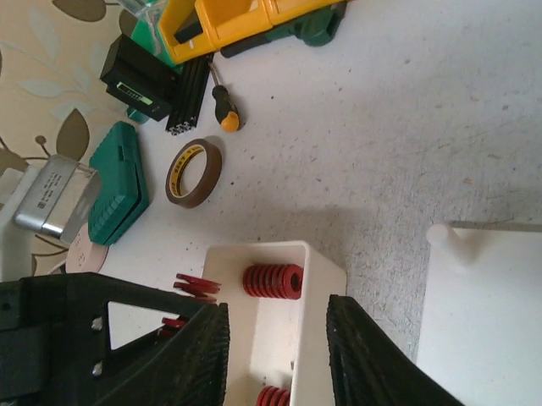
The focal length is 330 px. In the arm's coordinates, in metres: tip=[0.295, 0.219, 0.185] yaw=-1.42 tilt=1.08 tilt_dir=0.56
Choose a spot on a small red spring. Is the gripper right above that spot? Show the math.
Small red spring: at (195, 289)
Going straight down, the gripper lands at: (427, 344)
Error right in the image ≈ -0.110 m
Error up in the image ≈ 0.032 m
Image right, in the arm's axes = (cos(yaw), sin(yaw)) = (cos(-1.42), sin(-1.42)) = (0.150, -0.989)
Image up, in the arm's axes = (-sin(yaw), cos(yaw)) = (0.989, 0.150)
Move = error right · image right + error up · image up = -0.110 · (0.150, -0.989) + 0.032 · (0.989, 0.150) = (0.015, 0.114) m
Target = tip + move = (0.295, 0.219) + (0.015, 0.114) = (0.310, 0.333) m
Length of the move = √(0.015² + 0.114²) = 0.115 m
Lined up (within 0.02 m)? 0.115 ≥ 0.02, so no
